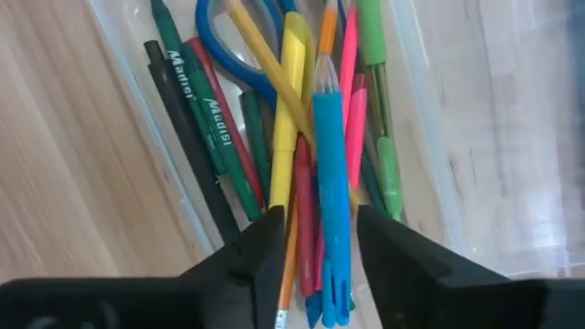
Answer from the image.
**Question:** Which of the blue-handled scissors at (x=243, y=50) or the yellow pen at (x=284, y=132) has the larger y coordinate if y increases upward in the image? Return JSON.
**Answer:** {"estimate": "the blue-handled scissors"}

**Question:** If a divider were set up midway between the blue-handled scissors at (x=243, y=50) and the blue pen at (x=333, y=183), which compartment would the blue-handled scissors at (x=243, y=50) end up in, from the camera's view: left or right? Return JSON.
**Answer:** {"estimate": "left"}

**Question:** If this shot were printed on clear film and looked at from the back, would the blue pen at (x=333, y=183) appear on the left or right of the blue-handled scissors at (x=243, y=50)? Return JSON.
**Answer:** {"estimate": "left"}

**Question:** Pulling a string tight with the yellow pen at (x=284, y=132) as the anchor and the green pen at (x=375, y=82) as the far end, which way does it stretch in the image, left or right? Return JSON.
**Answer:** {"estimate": "right"}

